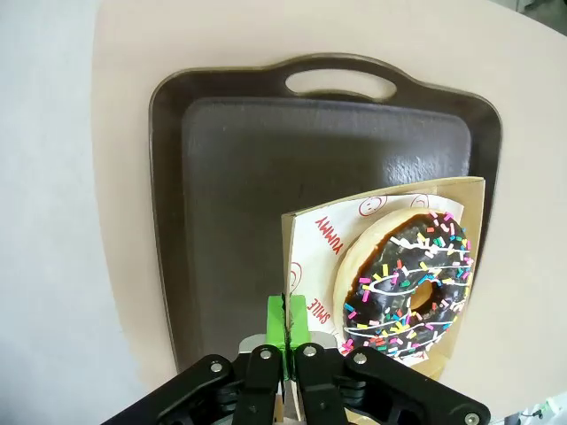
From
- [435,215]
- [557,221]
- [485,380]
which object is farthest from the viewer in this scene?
[485,380]

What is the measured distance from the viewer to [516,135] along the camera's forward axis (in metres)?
0.25

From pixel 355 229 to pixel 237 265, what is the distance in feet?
0.51

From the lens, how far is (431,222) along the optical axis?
0.492ft

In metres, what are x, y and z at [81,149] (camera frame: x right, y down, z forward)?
(-0.746, -0.252, 1.012)

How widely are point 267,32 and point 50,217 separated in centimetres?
128.8

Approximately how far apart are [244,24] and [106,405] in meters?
2.00

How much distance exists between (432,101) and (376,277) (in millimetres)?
165

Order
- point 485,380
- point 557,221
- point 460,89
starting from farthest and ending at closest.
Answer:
point 485,380, point 557,221, point 460,89

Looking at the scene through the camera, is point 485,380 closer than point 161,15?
No

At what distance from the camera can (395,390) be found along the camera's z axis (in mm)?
80

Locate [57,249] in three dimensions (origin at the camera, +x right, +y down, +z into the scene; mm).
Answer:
(-963, 137, 1128)

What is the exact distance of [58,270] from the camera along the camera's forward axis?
115.8 cm

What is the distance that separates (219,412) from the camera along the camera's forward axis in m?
0.09

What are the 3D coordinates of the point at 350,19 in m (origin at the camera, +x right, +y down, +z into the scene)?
(0.055, -0.160, 0.223)

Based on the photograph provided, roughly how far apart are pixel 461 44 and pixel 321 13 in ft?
0.42

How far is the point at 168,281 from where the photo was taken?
0.874 feet

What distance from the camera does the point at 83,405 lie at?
1.45 metres

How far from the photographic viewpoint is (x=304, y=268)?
15.1 cm

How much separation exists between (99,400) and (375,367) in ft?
6.53

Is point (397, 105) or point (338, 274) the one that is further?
point (397, 105)

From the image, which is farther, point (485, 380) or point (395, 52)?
point (485, 380)

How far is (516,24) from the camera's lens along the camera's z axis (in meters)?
0.21
